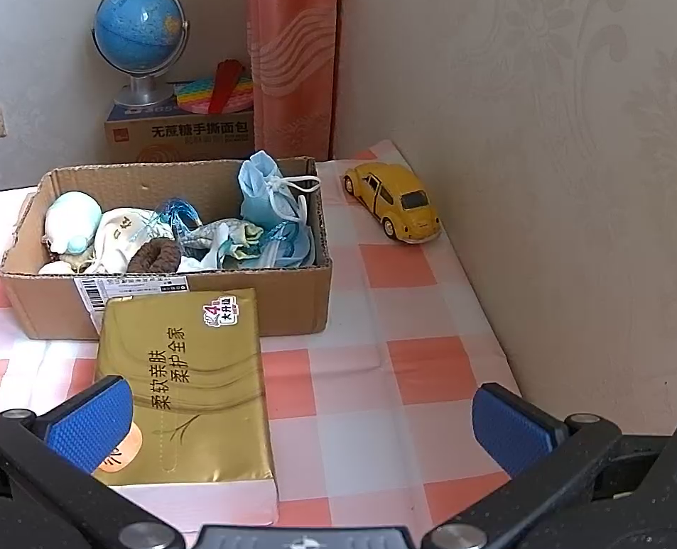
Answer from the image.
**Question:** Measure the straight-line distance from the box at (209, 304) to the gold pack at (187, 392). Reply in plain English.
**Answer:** Straight-line distance, the box at (209, 304) to the gold pack at (187, 392): 6.5 centimeters.

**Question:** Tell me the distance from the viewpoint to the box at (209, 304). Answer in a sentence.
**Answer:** Seen from the camera, the box at (209, 304) lies at a depth of 30.8 centimeters.

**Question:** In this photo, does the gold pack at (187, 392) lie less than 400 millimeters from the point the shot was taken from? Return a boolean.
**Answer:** true

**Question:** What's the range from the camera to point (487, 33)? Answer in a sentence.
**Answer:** Seen from the camera, point (487, 33) lies at a depth of 35.7 centimeters.

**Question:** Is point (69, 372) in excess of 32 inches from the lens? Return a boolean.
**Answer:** false

